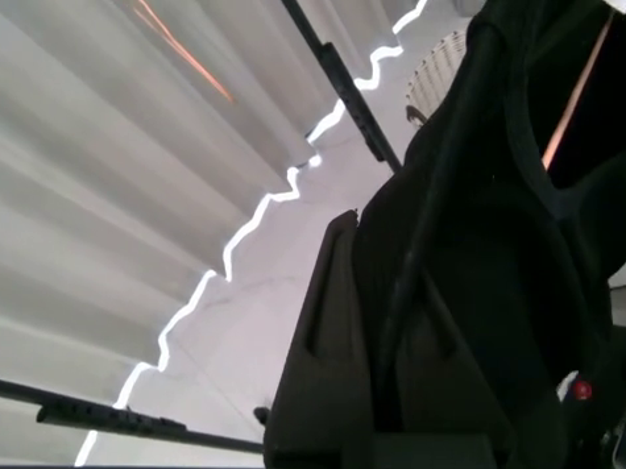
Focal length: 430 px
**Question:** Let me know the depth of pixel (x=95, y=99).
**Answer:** Pixel (x=95, y=99) sits about 1172 mm away.

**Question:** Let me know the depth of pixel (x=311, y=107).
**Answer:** Pixel (x=311, y=107) sits about 1666 mm away.

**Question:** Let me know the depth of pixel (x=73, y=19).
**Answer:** Pixel (x=73, y=19) sits about 1062 mm away.

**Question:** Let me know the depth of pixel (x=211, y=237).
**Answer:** Pixel (x=211, y=237) sits about 1609 mm away.

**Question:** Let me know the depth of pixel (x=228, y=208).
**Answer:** Pixel (x=228, y=208) sits about 1610 mm away.

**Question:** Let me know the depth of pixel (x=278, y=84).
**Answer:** Pixel (x=278, y=84) sits about 1528 mm away.

